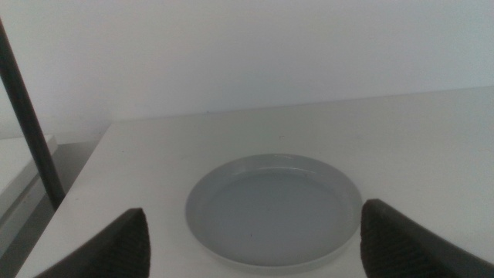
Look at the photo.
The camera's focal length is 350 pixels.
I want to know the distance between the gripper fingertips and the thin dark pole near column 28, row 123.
Estimated at 15.0 inches.
